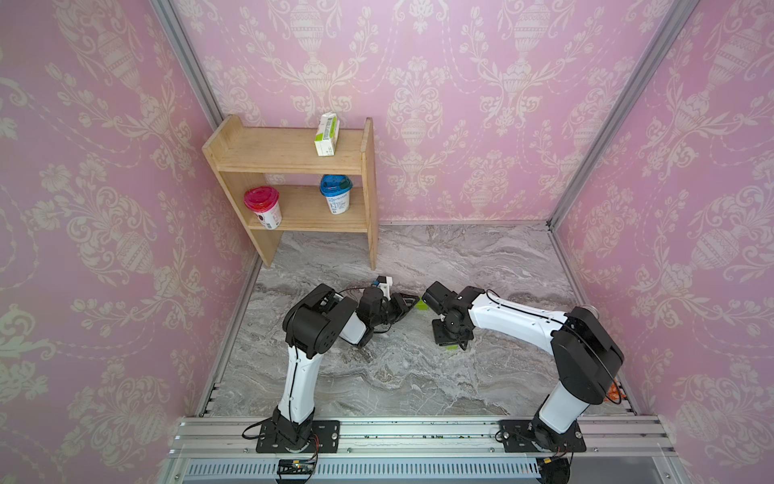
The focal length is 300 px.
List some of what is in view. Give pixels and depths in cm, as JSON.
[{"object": "pink lid cup", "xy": [263, 200], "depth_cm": 84.2}, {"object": "wooden shelf unit", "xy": [275, 180], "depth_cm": 110.6}, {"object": "aluminium base rail", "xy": [414, 449], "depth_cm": 74.3}, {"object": "white green carton box", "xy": [325, 138], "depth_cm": 76.3}, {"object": "blue lid cup", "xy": [336, 188], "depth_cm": 88.9}]
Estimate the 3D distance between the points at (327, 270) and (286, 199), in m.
0.282
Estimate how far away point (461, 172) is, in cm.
107.4
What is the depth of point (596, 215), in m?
1.021
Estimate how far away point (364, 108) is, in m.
0.897
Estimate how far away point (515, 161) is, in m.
1.045
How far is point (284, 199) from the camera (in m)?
1.005
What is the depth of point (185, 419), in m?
0.789
